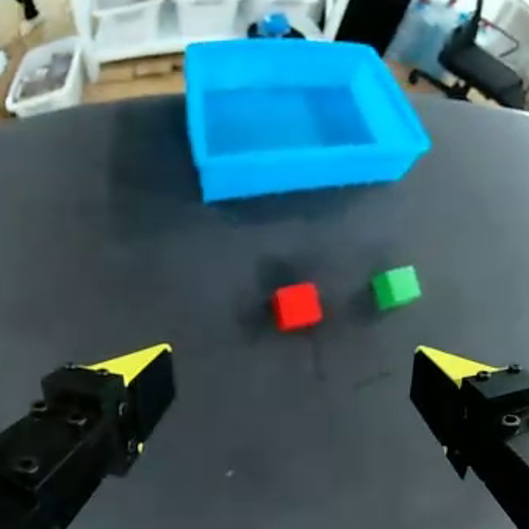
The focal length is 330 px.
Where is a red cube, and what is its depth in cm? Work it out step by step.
Position in the image: (298, 301)
Endpoints: (274, 311), (318, 302)
Size in pixels = √((318 - 274)² + (311 - 302)²) = 45 px
Real size ≈ 3.6 cm
Distance from the camera = focal length · real size / size in pixels = 330 · 3.6 / 45 = 26.4 cm
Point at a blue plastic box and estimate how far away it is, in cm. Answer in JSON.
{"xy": [287, 113], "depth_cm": 37.5}
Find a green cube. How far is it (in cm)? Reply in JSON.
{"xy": [395, 288], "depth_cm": 28.2}
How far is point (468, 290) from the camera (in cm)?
33.2
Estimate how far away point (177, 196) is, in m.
0.304
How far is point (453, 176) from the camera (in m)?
0.402
